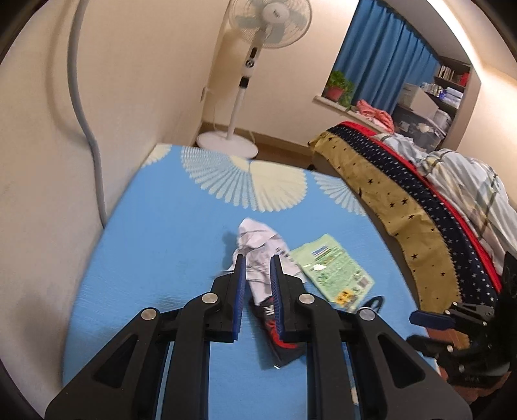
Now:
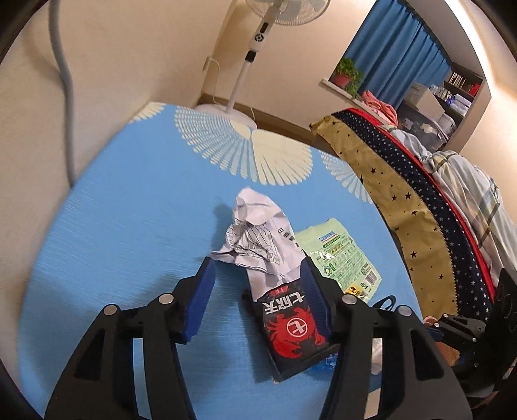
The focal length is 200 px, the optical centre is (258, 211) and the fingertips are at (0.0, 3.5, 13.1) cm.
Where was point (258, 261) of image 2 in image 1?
[258, 274]
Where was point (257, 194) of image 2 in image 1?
[255, 223]
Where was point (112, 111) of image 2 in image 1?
[127, 159]
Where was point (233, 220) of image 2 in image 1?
[238, 245]
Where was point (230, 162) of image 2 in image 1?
[232, 196]
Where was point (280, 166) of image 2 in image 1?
[277, 193]
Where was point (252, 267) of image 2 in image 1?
[253, 279]
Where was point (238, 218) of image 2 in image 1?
[241, 243]
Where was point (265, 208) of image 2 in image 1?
[262, 233]
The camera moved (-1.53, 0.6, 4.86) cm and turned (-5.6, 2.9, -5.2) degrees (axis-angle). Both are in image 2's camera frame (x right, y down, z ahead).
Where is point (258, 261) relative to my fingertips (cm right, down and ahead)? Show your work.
Same point in image 1: (258, 274)
Lens distortion: small
With the camera's turn undone = (258, 274) rotated by (5.6, -2.9, 5.2) degrees = (243, 253)
Shift in x = 243 − 258 = -15 px
Pixels from centre = 243 − 258 = -15 px
Depth = (focal length × move right − pixels from centre × move ahead) / shift = (200 × (-1.53) − (-15) × 4.86) / (-15) = (-306 − (-72.9)) / (-15) = -233.1 / (-15) = 15.5 cm
Right of the camera = (x − centre x) × depth / focal length = (258 − 258) × 15.5 / 200 = 0.0 cm
Down from the camera = (y − centre y) × depth / focal length = (261 − 211) × 15.5 / 200 = 3.9 cm
Offset = (right, down, depth) − fingertips = (0.0, 3.9, 15.5) − (0.0, 3.5, 13.1) = (0.0, 0.4, 2.4) cm
Between the fingers? no
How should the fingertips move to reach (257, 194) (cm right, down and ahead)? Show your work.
Same point in image 1: (255, 223)
Lens distortion: small
With the camera's turn undone = (255, 223) rotated by (5.6, -2.9, 5.2) degrees = (245, 203)
Shift in x = 245 − 257 = -12 px
Pixels from centre = 245 − 258 = -13 px
Depth = (focal length × move right − pixels from centre × move ahead) / shift = (200 × (-1.53) − (-13) × 4.86) / (-12) = (-306 − (-63.18)) / (-12) = -242.82 / (-12) = 20.2 cm
Right of the camera = (x − centre x) × depth / focal length = (257 − 258) × 20.2 / 200 = -0.1 cm
Down from the camera = (y − centre y) × depth / focal length = (194 − 211) × 20.2 / 200 = -1.7 cm
Offset = (right, down, depth) − fingertips = (-0.1, -1.7, 20.2) − (0.0, 3.5, 13.1) = (-0.1, -5.2, 7.1) cm
Between the fingers? no
